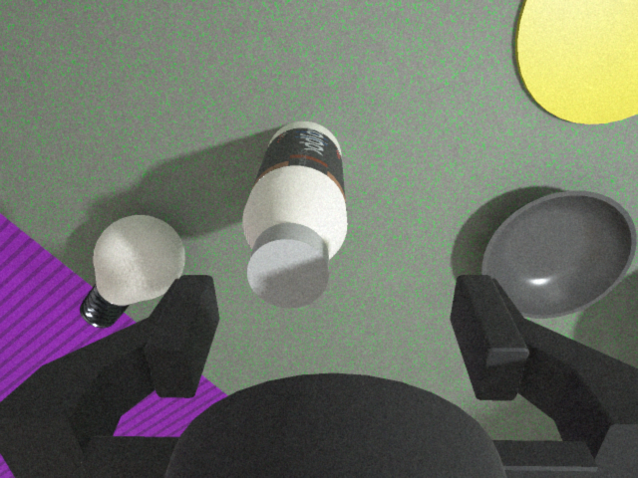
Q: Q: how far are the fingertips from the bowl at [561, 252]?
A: about 23.6 cm
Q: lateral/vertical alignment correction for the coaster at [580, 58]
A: right by 13.4 cm, up by 4.0 cm
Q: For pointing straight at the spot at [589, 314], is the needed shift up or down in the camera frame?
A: down
